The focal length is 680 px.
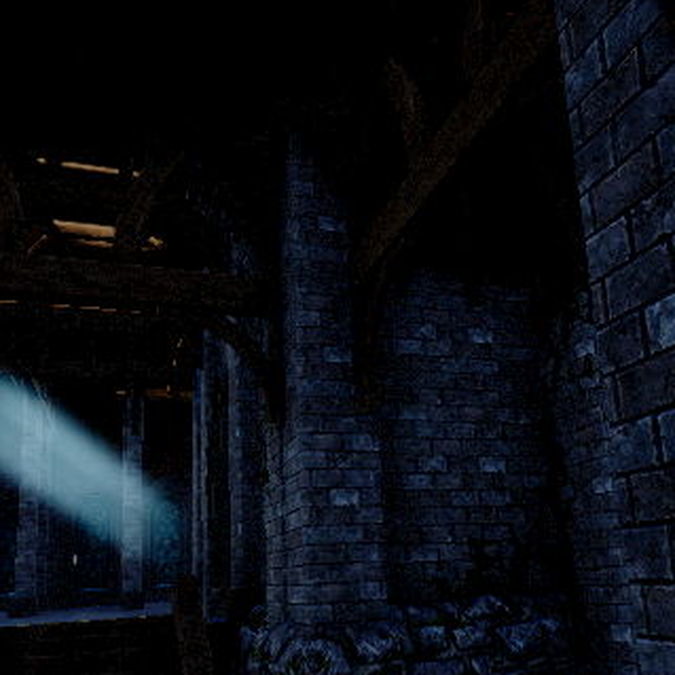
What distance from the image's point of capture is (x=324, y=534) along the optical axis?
21.1 feet

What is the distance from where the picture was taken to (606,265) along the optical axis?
255cm

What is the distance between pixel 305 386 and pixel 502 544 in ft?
9.33

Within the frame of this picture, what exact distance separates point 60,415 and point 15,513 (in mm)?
4345

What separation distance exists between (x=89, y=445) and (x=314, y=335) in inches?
974

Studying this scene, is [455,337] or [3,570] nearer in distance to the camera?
[455,337]

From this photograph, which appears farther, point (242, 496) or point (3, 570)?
point (3, 570)

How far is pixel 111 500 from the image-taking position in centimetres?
2829

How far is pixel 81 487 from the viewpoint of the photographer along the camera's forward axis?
28400mm

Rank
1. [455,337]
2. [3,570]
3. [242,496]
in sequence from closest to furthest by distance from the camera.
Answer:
[455,337] < [242,496] < [3,570]

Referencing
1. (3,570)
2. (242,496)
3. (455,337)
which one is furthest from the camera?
(3,570)

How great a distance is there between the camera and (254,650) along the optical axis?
746 centimetres

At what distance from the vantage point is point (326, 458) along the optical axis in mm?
6695

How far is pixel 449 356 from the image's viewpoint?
25.8 feet

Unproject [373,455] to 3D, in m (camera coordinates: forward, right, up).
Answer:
(6.85, 0.38, -1.26)

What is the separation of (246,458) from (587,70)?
330 inches

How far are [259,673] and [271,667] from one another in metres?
0.47

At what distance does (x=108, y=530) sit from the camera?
93.4 ft

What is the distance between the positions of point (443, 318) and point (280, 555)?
10.9ft

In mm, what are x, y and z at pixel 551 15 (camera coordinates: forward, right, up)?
(4145, 1239, 1799)

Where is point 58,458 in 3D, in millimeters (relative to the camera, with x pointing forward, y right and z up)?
(28448, -11620, -5234)

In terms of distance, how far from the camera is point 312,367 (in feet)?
22.9
